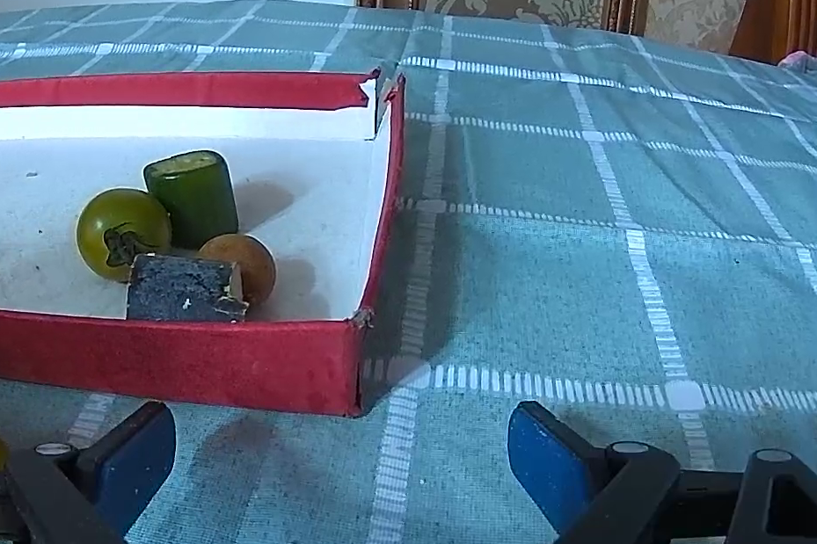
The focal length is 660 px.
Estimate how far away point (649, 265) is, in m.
0.25
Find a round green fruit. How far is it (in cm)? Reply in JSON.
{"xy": [121, 223], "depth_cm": 21.4}
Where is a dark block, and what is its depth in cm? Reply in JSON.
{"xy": [171, 286], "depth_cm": 17.5}
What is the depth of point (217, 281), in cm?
17.6
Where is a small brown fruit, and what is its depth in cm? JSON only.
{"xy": [239, 243], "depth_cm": 21.0}
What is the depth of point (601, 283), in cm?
23.6
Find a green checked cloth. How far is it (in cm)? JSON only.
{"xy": [630, 239], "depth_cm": 26.2}
